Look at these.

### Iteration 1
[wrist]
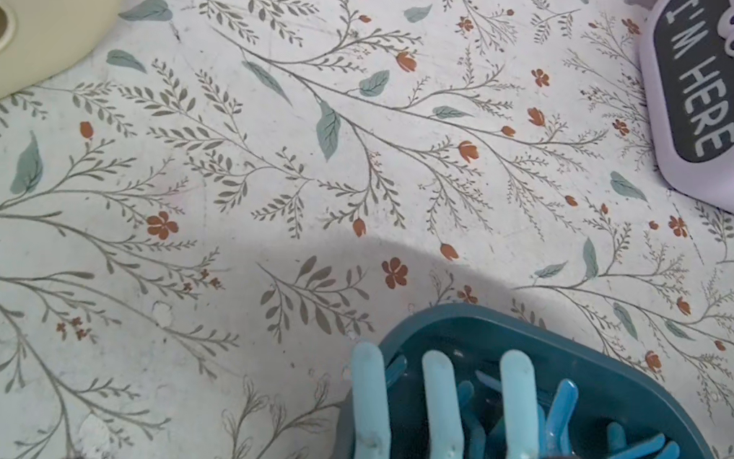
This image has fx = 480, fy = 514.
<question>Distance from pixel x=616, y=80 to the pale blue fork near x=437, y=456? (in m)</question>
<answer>~0.363 metres</answer>
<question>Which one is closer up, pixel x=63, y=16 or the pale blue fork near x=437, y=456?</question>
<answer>The pale blue fork near x=437, y=456</answer>
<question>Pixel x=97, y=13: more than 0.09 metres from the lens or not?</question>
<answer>Yes</answer>

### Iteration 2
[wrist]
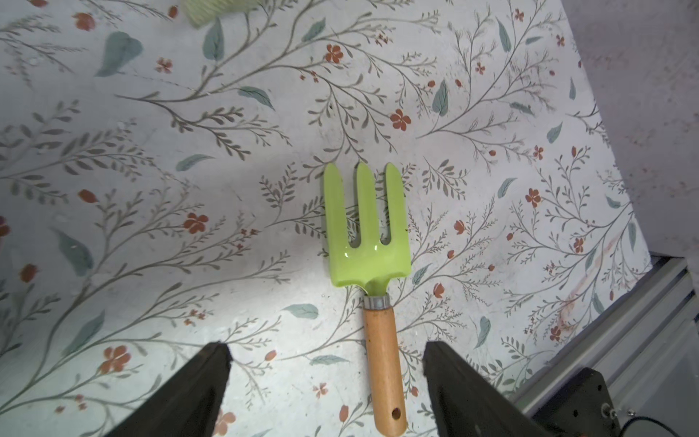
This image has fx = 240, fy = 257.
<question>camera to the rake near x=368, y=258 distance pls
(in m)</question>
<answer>~0.186 metres</answer>
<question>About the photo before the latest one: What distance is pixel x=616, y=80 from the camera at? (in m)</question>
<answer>~0.414 metres</answer>

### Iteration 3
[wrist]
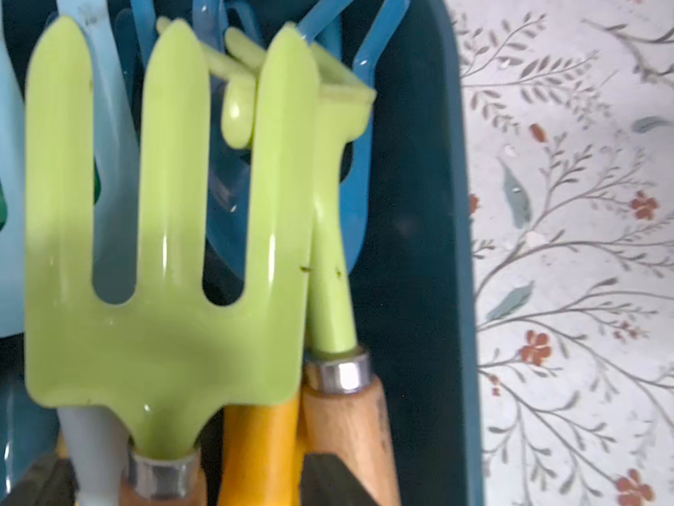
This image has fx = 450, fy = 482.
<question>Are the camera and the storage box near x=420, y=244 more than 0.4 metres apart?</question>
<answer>No</answer>
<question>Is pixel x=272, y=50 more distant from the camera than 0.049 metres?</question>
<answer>Yes</answer>
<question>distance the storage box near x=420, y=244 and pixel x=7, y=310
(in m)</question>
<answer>~0.127 metres</answer>
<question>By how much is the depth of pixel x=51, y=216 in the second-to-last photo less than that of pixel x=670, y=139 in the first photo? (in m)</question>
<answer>0.229 metres</answer>
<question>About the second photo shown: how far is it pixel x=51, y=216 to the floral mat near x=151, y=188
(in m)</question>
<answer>~0.053 metres</answer>
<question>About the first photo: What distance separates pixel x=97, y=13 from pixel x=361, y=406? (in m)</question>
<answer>~0.210 metres</answer>
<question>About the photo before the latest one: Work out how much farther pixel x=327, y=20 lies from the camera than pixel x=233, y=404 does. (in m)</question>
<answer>~0.036 metres</answer>
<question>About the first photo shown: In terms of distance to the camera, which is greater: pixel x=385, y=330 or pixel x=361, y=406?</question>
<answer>Pixel x=385, y=330</answer>
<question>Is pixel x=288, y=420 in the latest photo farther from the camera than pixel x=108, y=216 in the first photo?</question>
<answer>No</answer>
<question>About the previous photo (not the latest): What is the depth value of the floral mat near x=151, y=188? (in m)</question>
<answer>~0.156 metres</answer>
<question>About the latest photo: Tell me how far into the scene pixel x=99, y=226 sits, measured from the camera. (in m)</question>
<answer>~0.104 metres</answer>
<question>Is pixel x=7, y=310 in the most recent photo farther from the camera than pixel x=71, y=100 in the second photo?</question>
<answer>No</answer>
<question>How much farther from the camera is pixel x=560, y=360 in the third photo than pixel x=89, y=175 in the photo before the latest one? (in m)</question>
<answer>0.091 metres</answer>
